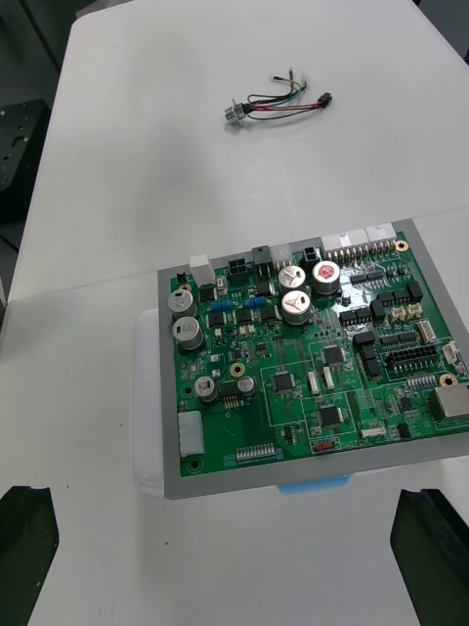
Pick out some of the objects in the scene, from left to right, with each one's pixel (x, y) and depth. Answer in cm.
- wire harness with connector: [258, 107], 61.6 cm
- green circuit board: [265, 388], 23.7 cm
- gray flat panel: [343, 463], 20.8 cm

